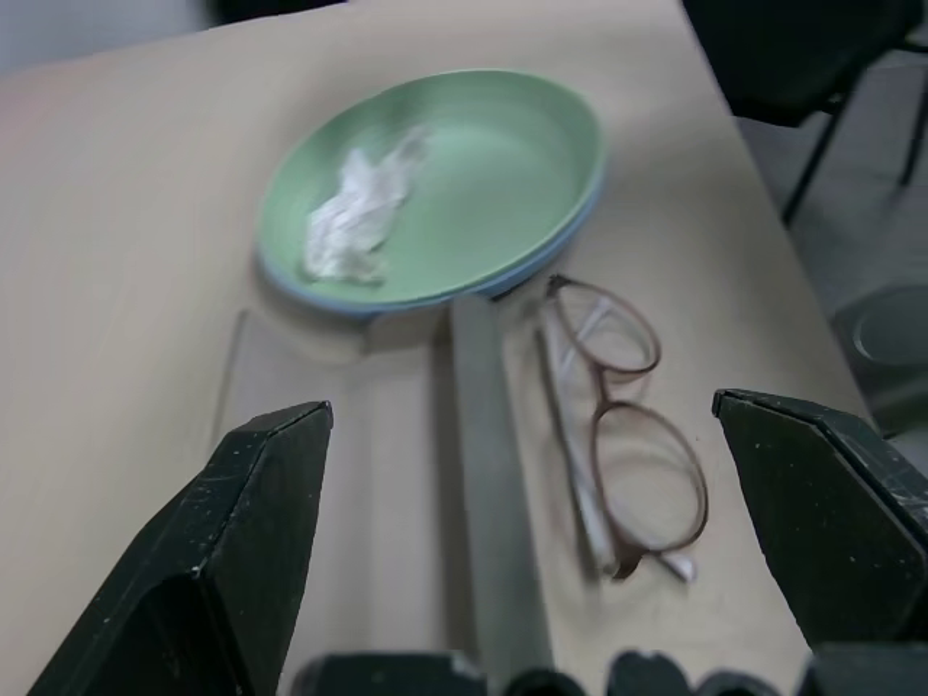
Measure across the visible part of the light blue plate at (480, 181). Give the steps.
True size ~ 18.4 cm
Edge pixels: (261, 220), (604, 160)
Size in pixels = sqrt((604 - 261)**2 + (220 - 160)**2) = 348 px
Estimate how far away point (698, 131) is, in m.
0.306
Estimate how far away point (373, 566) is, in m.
0.202
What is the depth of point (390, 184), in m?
0.335
